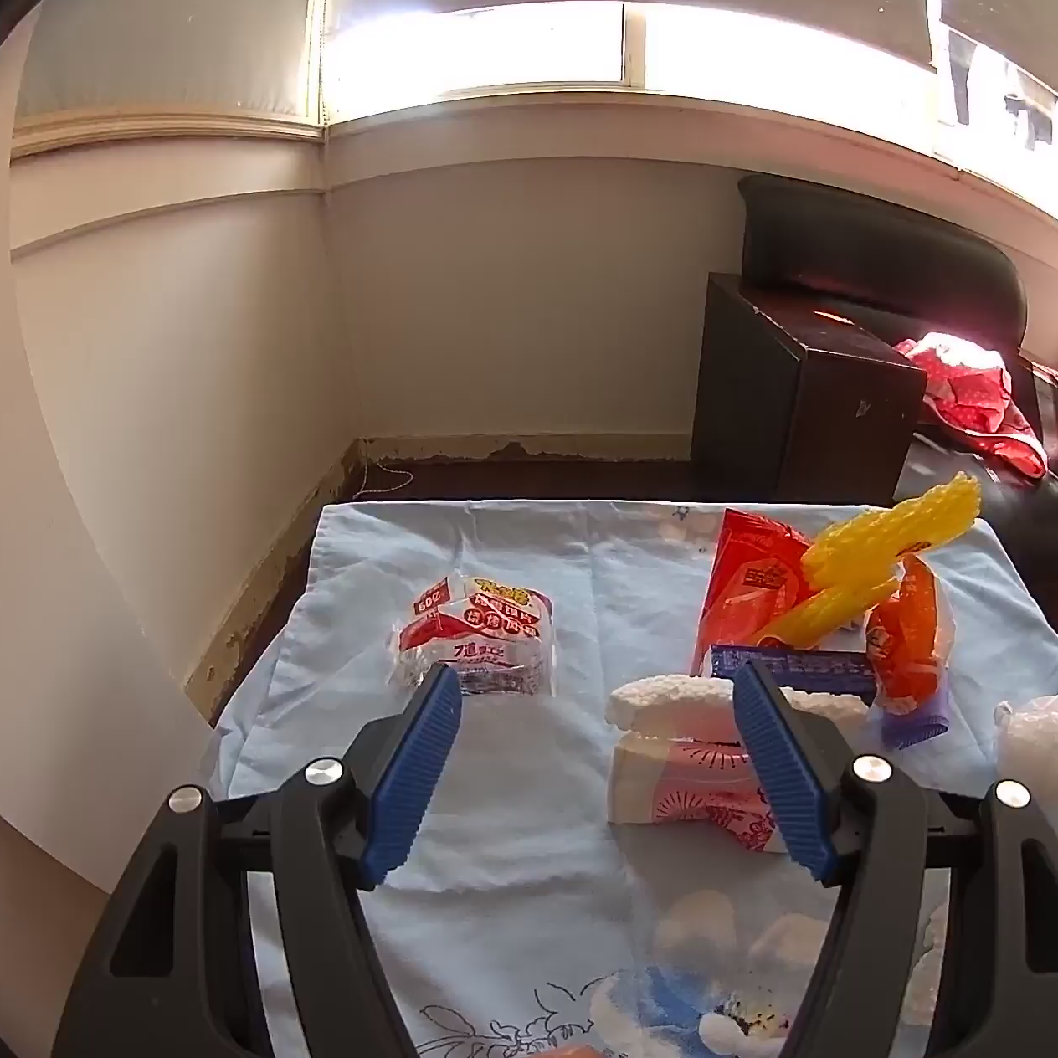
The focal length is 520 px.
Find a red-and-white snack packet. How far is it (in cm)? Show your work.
Pixel: (480, 639)
Opposite edges: (401, 629), (554, 641)
Size in the image = √((554 - 401)² + (641 - 629)²) = 153 px
True size ≈ 7.3 cm
Depth = focal length · true size / size in the image = 520 · 7.3 / 153 = 24.8 cm
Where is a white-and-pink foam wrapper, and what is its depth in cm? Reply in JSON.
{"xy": [680, 758], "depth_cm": 16.8}
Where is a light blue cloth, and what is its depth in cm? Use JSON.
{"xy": [521, 776], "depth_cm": 20.9}
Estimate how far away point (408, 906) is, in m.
0.15
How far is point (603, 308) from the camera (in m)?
1.18
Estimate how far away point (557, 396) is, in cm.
133.3
